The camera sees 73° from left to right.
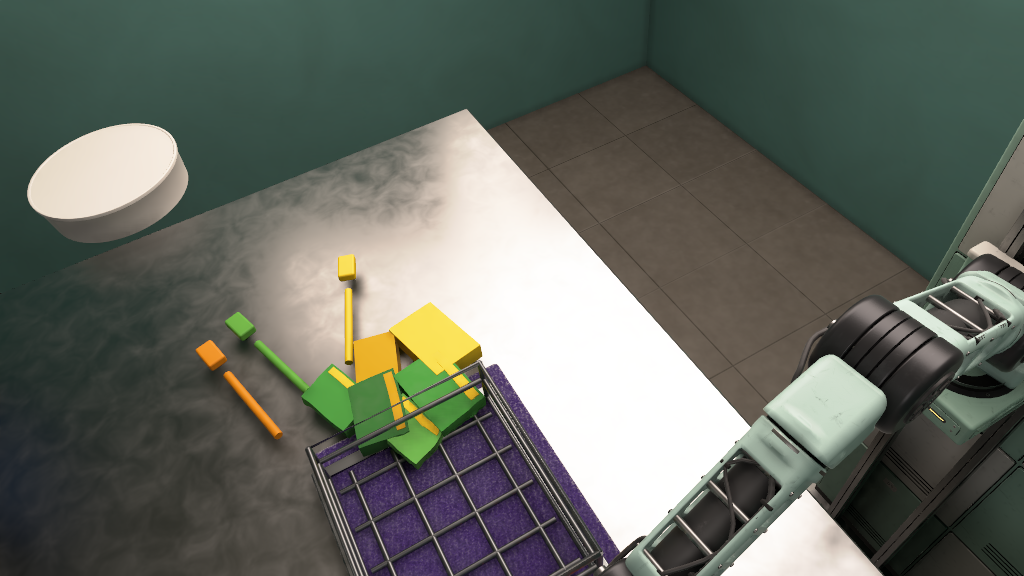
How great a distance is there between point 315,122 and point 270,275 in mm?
1443

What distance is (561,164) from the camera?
3009 millimetres

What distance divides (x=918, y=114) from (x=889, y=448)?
1240 mm

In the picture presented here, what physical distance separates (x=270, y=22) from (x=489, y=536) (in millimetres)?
2057

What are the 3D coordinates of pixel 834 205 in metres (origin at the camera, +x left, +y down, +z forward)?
(-1.255, -0.321, 2.684)

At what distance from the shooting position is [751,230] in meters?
2.659

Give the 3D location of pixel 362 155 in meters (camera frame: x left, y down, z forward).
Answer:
(0.374, -0.331, 1.726)

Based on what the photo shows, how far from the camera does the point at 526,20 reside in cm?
292.3

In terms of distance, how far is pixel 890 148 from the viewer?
2.335 m

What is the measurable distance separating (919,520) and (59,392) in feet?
5.737

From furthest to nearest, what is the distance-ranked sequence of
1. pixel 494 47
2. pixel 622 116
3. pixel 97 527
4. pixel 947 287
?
pixel 622 116
pixel 494 47
pixel 97 527
pixel 947 287

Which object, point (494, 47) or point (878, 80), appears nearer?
point (878, 80)

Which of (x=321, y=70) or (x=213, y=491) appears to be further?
(x=321, y=70)

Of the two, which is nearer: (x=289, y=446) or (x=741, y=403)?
(x=289, y=446)

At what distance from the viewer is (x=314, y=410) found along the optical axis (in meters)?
1.259

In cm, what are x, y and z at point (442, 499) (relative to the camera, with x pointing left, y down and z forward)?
(11.2, 34.0, 111.0)

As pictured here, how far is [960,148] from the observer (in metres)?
2.105

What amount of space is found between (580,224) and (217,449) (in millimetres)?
1815

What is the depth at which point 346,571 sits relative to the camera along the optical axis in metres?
1.066

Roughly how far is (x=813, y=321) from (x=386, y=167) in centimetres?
155.6

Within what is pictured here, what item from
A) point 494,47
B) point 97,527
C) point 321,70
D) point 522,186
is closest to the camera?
point 97,527

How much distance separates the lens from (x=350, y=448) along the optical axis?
111.6 centimetres

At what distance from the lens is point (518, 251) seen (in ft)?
4.813
